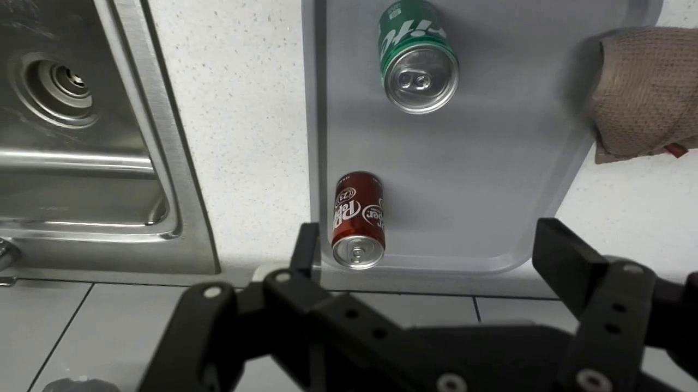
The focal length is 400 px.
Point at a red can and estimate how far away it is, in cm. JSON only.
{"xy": [358, 212], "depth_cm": 41.8}
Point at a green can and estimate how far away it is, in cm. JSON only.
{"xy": [417, 60], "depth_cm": 27.7}
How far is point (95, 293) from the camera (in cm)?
61.8
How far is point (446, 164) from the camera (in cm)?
46.4
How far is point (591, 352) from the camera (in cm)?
7.5
